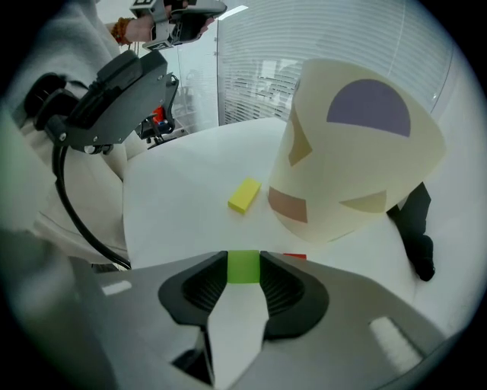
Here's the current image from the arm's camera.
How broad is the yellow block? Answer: Just about 30 millimeters.
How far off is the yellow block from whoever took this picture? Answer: That's 175 millimeters.
